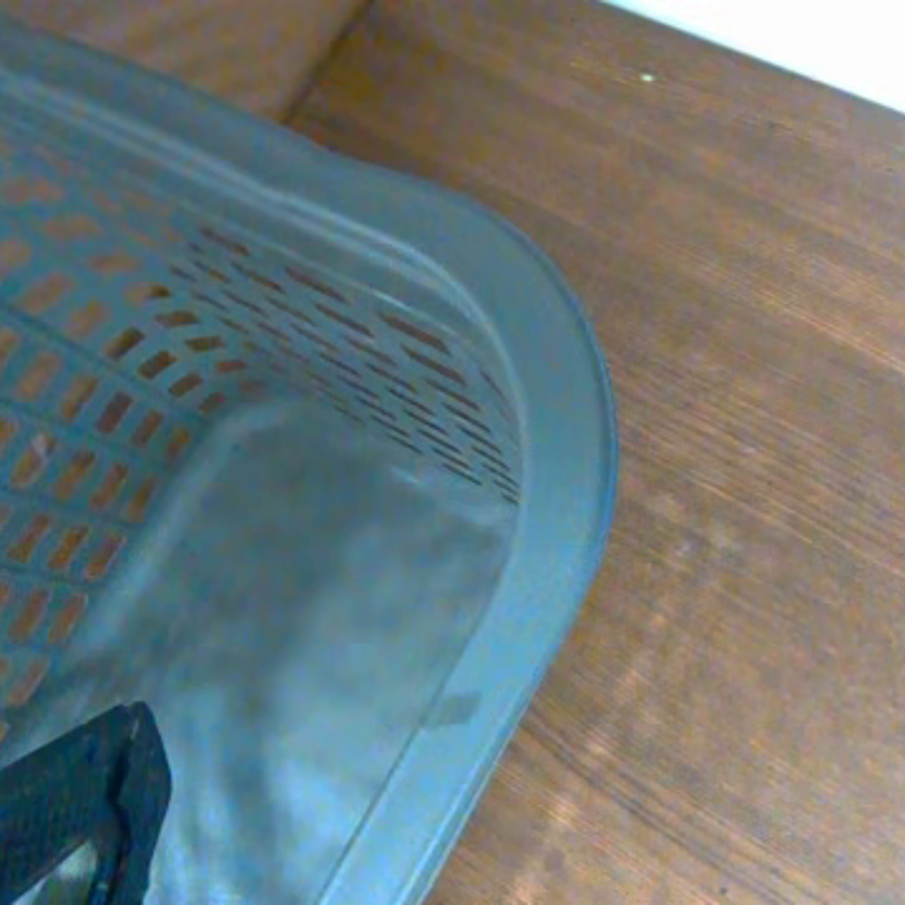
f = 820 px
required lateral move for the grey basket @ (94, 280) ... left
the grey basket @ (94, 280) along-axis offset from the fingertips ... 27.8cm
